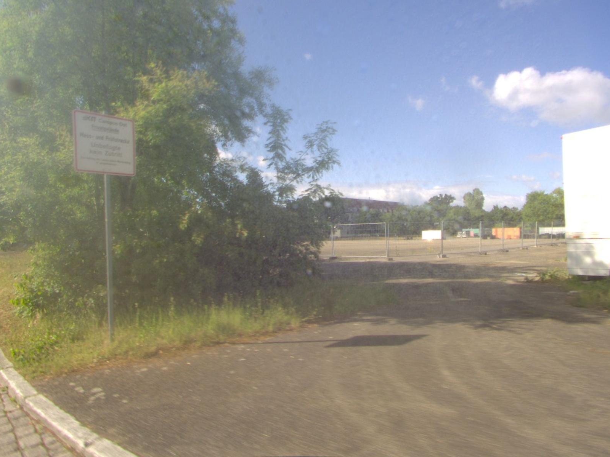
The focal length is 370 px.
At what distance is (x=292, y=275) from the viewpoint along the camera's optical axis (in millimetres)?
8101

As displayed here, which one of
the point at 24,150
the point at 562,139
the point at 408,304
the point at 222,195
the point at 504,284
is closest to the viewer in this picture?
the point at 24,150

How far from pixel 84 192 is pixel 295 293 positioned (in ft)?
19.4

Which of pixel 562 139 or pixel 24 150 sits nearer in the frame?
pixel 24 150

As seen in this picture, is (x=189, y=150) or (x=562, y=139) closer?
(x=189, y=150)

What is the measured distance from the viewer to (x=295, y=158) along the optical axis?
29.7 ft

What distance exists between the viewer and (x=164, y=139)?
5.83 meters

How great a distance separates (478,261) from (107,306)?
1741cm

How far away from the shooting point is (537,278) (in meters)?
11.6

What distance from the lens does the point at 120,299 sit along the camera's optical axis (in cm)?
637

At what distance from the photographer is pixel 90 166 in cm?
468

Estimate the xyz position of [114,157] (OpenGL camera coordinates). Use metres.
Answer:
(-2.51, 0.90, -4.88)

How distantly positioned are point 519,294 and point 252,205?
257 inches

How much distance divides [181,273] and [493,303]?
20.7 ft

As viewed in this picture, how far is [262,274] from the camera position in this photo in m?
8.13

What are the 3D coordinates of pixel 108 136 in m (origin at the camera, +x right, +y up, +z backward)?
(-2.58, 1.15, -4.86)

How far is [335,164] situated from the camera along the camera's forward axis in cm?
973

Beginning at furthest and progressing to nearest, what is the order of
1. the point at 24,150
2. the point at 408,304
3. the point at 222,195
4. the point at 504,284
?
the point at 504,284 > the point at 222,195 > the point at 408,304 > the point at 24,150

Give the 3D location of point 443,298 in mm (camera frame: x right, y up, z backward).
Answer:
(3170, -1534, -8636)

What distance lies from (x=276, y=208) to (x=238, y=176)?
1060 millimetres

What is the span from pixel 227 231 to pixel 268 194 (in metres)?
3.09

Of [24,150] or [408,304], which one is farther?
[408,304]

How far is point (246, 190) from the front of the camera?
8696 millimetres
